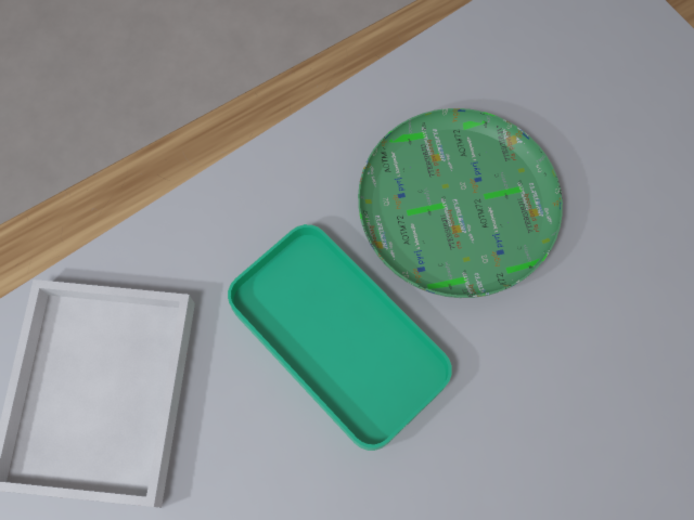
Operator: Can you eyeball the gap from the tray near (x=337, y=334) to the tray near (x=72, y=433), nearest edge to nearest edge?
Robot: 25 mm
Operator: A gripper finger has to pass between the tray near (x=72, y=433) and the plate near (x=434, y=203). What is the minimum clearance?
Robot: 126 mm
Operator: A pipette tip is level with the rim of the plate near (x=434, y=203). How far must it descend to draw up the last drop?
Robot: 13 mm
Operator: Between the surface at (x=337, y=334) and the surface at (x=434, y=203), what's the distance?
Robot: 117 mm
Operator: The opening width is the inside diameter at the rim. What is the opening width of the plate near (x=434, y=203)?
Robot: 140 mm
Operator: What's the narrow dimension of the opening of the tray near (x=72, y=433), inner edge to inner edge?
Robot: 94 mm
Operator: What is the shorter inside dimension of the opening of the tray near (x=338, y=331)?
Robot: 77 mm
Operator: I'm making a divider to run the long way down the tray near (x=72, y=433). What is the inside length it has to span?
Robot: 125 mm
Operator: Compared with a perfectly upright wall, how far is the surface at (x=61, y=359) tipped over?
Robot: 90°
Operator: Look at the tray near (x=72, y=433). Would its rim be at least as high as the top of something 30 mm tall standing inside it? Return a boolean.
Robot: false
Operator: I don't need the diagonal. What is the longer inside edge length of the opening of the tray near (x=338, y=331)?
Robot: 144 mm
